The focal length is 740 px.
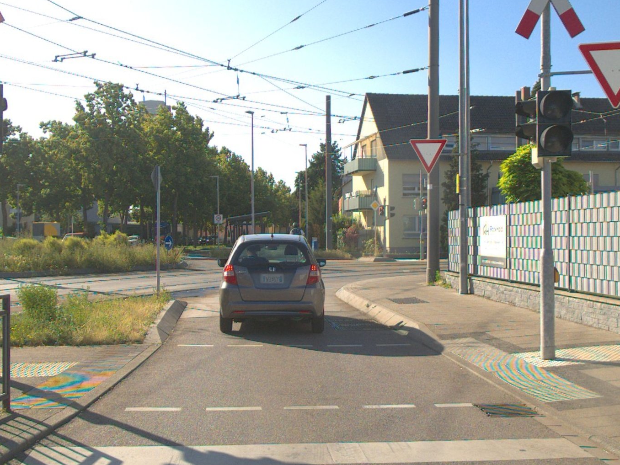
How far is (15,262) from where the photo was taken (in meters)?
25.2

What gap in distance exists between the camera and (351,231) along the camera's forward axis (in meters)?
55.3

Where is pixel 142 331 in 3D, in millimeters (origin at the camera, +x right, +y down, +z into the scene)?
(-2499, 1408, 10987)

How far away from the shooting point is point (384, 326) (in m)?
12.7

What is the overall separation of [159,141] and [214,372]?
58.6 metres

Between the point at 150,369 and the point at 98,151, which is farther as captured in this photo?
the point at 98,151

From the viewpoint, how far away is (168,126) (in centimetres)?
6609

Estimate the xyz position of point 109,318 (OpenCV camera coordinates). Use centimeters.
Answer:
(-310, 127, 1136)

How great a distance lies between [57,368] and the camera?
8422mm

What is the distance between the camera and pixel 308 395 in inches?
288

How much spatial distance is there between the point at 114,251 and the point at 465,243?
17867 mm

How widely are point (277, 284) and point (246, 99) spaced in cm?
1394

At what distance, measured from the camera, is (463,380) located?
26.3 feet

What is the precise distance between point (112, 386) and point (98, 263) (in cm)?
2104

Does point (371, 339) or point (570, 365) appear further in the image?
point (371, 339)

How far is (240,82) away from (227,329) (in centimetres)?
1408

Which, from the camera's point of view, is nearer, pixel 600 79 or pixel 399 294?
pixel 600 79

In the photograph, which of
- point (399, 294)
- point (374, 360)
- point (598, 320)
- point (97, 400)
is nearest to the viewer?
point (97, 400)

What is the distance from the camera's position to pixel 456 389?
24.8 feet

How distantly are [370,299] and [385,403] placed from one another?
940cm

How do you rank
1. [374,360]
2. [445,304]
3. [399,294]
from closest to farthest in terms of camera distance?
[374,360], [445,304], [399,294]

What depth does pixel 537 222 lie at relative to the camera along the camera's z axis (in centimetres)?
1319

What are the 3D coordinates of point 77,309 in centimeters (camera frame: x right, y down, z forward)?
(-404, 128, 1271)
